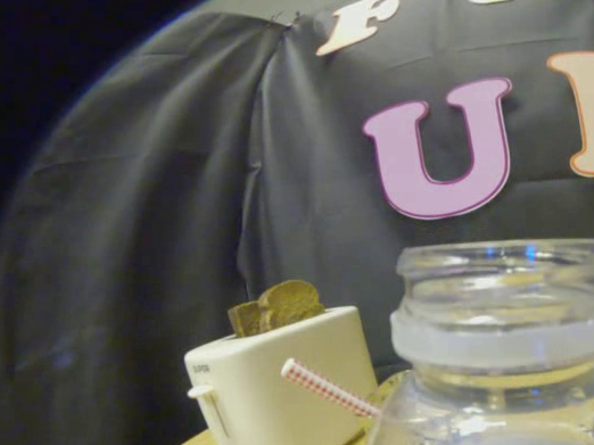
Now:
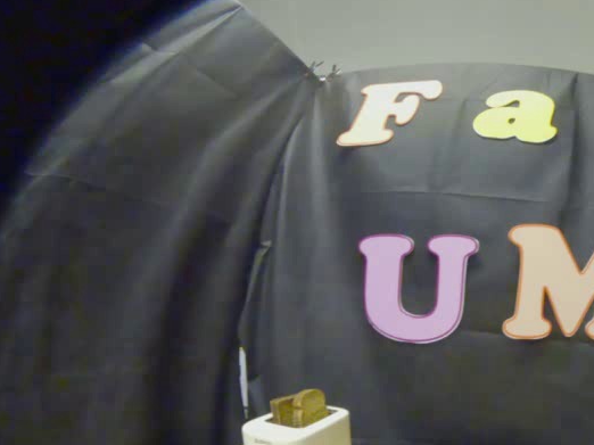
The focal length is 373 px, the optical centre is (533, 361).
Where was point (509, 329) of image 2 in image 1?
[580, 166]
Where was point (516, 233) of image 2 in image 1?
[557, 62]
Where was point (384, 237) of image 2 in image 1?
[390, 110]
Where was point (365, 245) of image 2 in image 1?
[370, 125]
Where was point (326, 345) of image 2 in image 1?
[342, 250]
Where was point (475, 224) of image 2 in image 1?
[500, 70]
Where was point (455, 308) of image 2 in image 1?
[500, 158]
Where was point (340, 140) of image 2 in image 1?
[320, 51]
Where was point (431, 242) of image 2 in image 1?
[450, 95]
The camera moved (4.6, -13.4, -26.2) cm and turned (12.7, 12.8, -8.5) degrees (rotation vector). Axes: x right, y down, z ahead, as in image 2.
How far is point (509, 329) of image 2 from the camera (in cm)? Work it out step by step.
Match in image 1: (580, 166)
Lens distortion: too large to triangulate
Depth by eye ≈ 86.0 cm
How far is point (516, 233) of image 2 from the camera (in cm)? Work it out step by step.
Match in image 1: (557, 62)
Lens distortion: too large to triangulate
Depth by eye ≈ 84.7 cm
